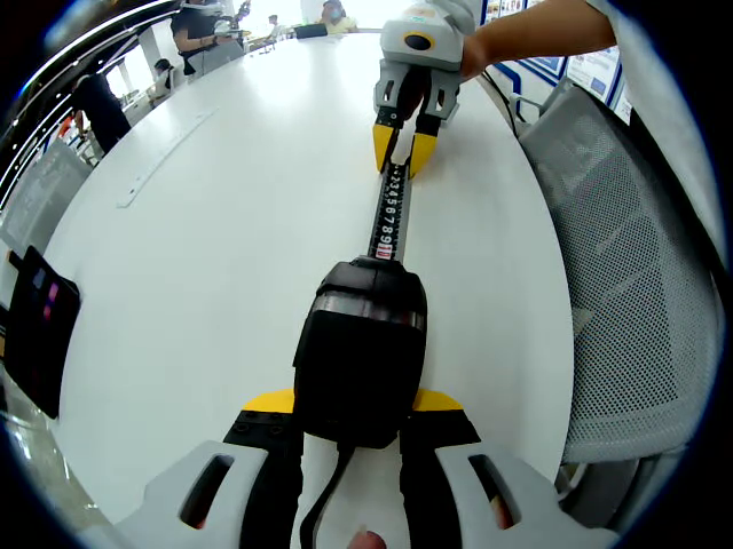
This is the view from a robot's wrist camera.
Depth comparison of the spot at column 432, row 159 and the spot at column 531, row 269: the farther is the spot at column 432, row 159.
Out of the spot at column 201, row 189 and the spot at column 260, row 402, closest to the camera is the spot at column 260, row 402.
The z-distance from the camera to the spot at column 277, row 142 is 27.3 cm.
